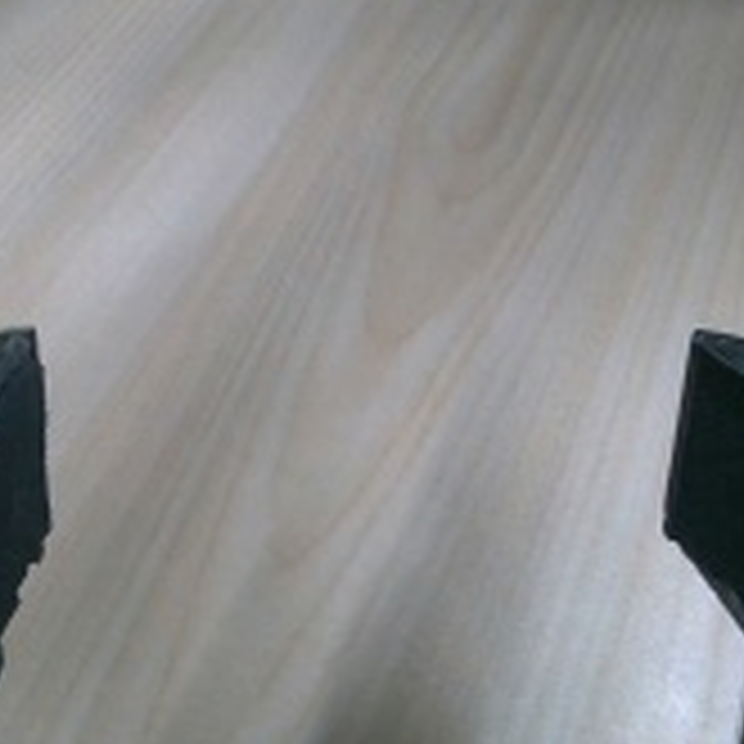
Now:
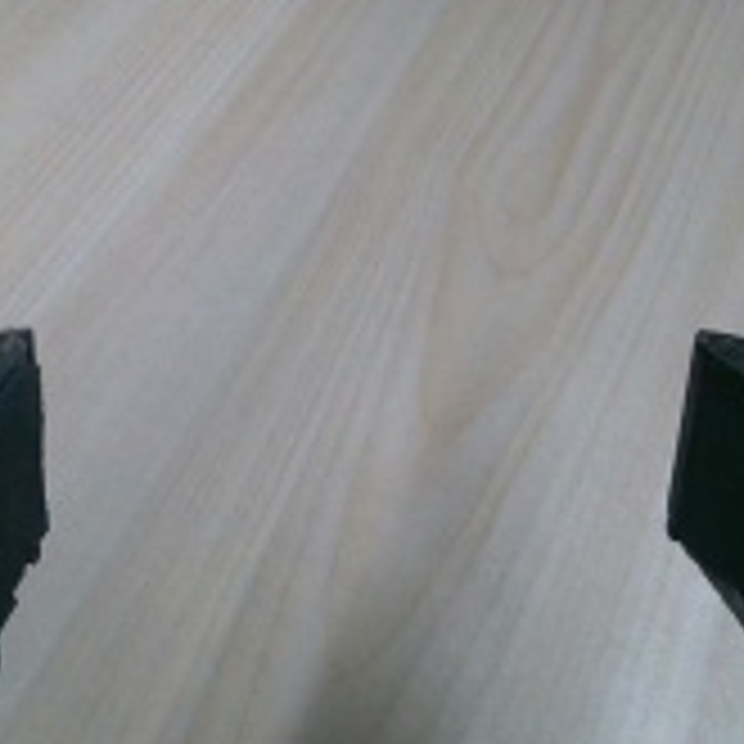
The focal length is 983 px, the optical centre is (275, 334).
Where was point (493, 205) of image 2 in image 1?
[440, 137]
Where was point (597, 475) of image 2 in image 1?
[534, 381]
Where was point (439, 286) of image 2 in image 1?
[386, 211]
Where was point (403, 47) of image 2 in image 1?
out of view
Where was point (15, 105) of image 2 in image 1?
out of view
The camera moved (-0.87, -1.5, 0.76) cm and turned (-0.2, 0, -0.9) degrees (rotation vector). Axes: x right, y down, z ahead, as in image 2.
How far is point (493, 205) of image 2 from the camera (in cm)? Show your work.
In image 1: (440, 137)
Lens distortion: small
Without the rotation = (440, 137) rotated by (0.2, 0, 0.9) degrees = (443, 136)
Parallax in y = 136 - 205 = -69 px
Pixels from centre = 136 - 334 = -198 px
Depth = (focal length · move down - pixels from centre · move ahead) / parallax = (983 · (-1.5) - (-198) · 0.76) / (-69) = (-1474.5 - (-150.48)) / (-69) = -1324.02 / (-69) = 19.2 cm
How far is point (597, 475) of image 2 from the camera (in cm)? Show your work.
In image 1: (534, 381)
Lens distortion: small
Without the rotation = (534, 381) rotated by (0.2, 0, 0.9) degrees = (533, 382)
Parallax in y = 382 - 475 = -93 px
Pixels from centre = 382 - 334 = 48 px
Depth = (focal length · move down - pixels from centre · move ahead) / parallax = (983 · (-1.5) - 48 · 0.76) / (-93) = (-1474.5 - 36.48) / (-93) = -1510.98 / (-93) = 16.2 cm
